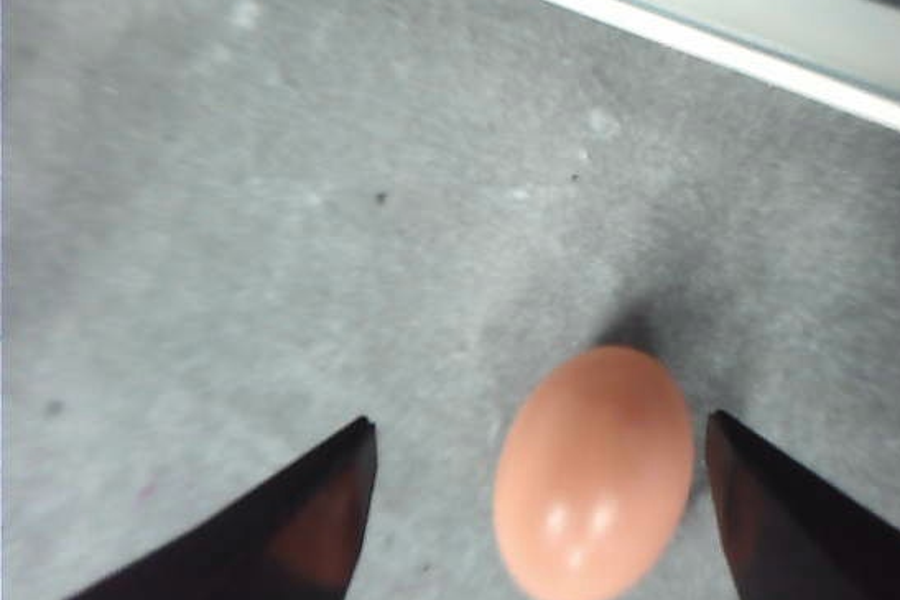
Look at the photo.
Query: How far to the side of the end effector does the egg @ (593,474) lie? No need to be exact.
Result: right by 0.01 meters
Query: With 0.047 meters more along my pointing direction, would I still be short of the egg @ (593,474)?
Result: no
